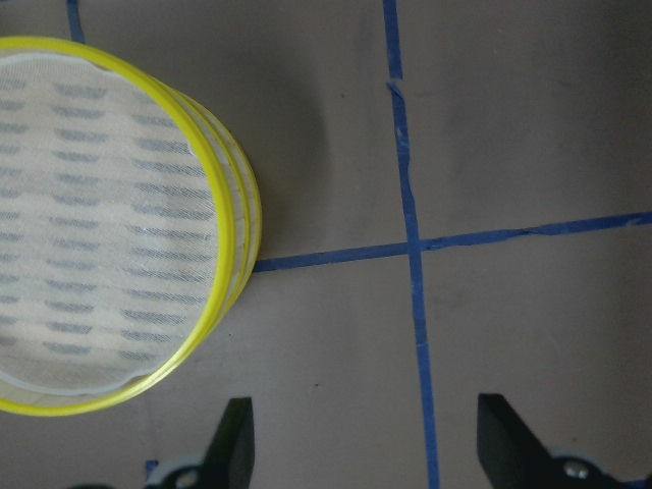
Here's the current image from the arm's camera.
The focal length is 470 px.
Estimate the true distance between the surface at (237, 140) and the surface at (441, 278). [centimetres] 20 centimetres.
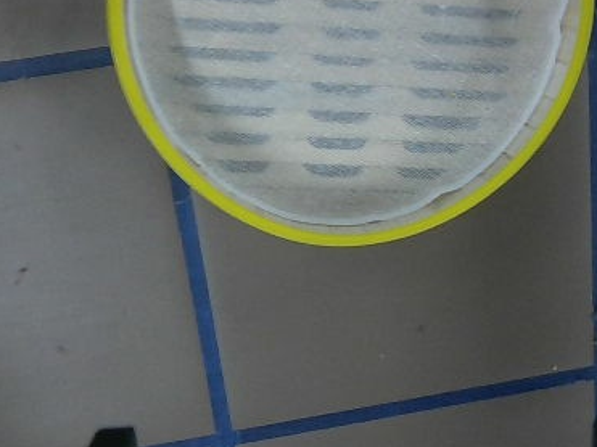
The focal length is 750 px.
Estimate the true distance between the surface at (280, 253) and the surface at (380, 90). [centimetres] 11 centimetres.
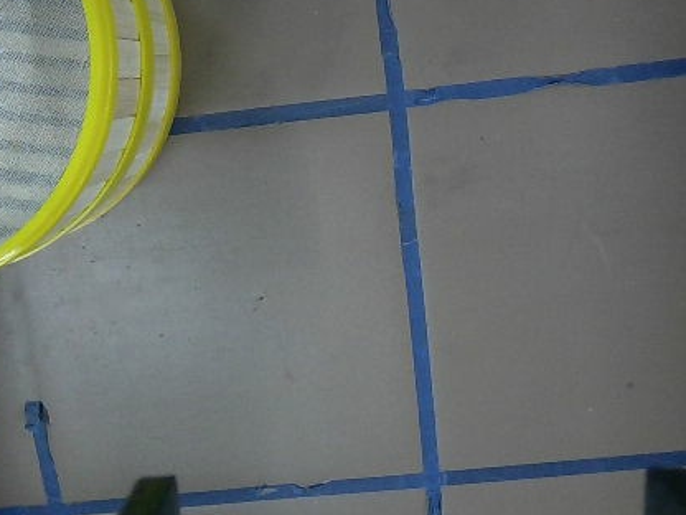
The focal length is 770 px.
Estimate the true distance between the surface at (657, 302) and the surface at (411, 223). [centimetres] 15 centimetres.
